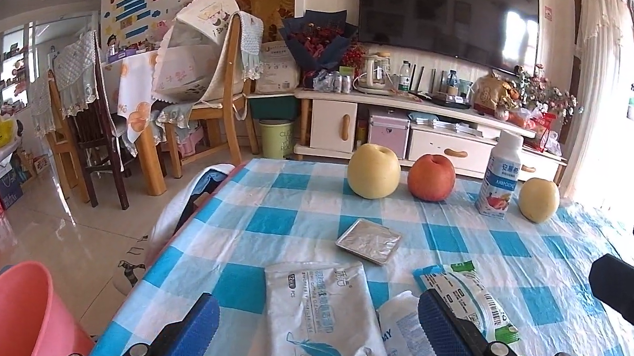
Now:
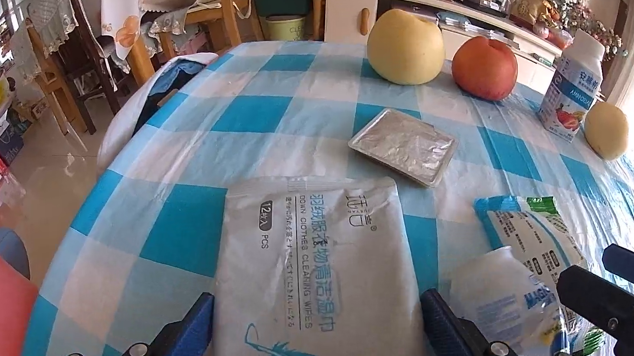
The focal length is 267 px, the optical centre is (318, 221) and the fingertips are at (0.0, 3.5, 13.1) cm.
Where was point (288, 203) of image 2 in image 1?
[303, 275]
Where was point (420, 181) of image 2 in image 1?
[378, 262]
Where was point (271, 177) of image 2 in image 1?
[291, 262]
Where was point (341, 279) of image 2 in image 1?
[334, 310]
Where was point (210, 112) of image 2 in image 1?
[242, 216]
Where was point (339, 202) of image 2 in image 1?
[331, 275]
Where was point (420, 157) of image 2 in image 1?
[379, 248]
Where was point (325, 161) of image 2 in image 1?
[322, 253]
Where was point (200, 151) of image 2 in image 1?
[241, 243]
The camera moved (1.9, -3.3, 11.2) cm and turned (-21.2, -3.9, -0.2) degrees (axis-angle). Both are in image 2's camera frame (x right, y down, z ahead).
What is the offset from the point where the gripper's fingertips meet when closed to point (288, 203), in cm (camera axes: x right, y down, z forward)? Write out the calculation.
In image 1: (303, 275)
Lens distortion: small
Without the rotation = (303, 275) rotated by (21.2, 3.9, 0.2) degrees = (321, 175)
Disparity in x = 321 − 288 = 33 px
Pixels from centre = 321 − 318 = 3 px
Depth = (focal length × move right − pixels from centre × move ahead) / disparity = (267 × 1.9 − 3 × 11.2) / 33 = (507.3 − 33.6) / 33 = 473.7 / 33 = 14.4 cm
Right of the camera = (x − centre x) × depth / focal length = (288 − 318) × 14.4 / 267 = -1.6 cm
Down from the camera = (y − centre y) × depth / focal length = (203 − 221) × 14.4 / 267 = -1.0 cm
From the fingertips = (right, down, depth) − fingertips = (-1.6, -1.0, 14.4) − (0.0, 3.5, 13.1) = (-1.6, -4.5, 1.3) cm
Between the fingers? no
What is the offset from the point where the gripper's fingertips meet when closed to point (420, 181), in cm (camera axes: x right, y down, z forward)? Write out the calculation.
In image 1: (378, 262)
Lens distortion: too large to triangulate
Depth by eye ≈ 15.0 cm
Right of the camera ≈ 6.1 cm
Down from the camera ≈ -2.4 cm
From the fingertips = (right, down, depth) − fingertips = (6.1, -2.4, 15.0) − (0.0, 3.5, 13.1) = (6.1, -5.9, 1.9) cm
Between the fingers? no
